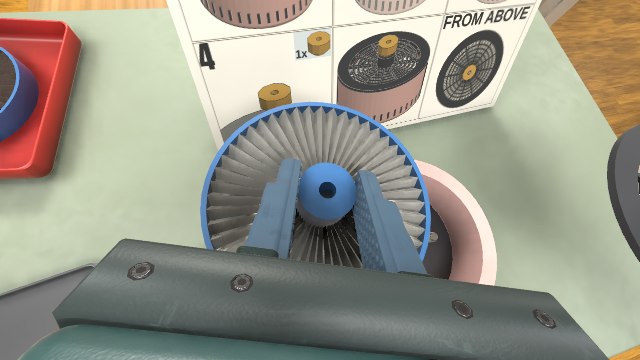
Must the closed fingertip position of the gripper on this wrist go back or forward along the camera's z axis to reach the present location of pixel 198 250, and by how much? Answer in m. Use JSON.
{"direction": "back", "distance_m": 0.090}

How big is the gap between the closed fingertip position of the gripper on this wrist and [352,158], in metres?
0.031

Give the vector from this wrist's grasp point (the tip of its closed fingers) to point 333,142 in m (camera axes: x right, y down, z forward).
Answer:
(0.005, -0.025, 0.026)

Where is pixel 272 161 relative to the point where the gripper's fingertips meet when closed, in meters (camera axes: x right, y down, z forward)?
(-0.033, -0.011, 0.011)

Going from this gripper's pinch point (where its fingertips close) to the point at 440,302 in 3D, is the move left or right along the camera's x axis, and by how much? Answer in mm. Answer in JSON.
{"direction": "right", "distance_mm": 24}

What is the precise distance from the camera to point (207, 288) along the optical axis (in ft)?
0.178

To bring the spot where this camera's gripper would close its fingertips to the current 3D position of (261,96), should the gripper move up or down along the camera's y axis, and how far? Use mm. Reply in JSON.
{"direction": "up", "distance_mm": 90}

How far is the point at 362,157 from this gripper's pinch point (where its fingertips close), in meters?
0.038

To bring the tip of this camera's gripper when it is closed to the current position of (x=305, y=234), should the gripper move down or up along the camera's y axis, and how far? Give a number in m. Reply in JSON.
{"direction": "down", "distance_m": 0.033}

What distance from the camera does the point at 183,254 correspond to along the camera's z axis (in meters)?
0.061

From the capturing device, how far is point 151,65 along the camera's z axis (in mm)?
362

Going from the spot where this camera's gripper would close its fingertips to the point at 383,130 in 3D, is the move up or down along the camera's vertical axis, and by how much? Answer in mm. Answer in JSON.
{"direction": "up", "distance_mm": 34}

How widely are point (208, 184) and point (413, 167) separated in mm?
129

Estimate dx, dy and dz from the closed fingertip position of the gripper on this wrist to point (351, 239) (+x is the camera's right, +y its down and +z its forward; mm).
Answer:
(15, 35, 3)

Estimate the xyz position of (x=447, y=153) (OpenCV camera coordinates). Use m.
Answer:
(0.186, -0.039, 0.387)

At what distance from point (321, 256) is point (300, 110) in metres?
0.098

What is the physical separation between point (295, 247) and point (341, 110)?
97 mm

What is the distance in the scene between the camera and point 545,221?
1.228ft

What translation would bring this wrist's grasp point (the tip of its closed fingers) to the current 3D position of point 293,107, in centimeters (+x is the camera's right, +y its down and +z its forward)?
(-2.2, -4.9, 2.5)

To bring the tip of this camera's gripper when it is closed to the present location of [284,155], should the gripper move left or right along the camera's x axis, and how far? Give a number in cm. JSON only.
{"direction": "left", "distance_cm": 2.7}
